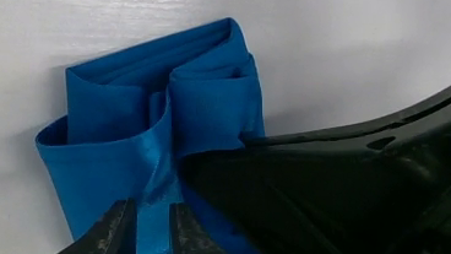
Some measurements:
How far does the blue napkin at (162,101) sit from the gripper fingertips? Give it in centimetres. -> 4.9
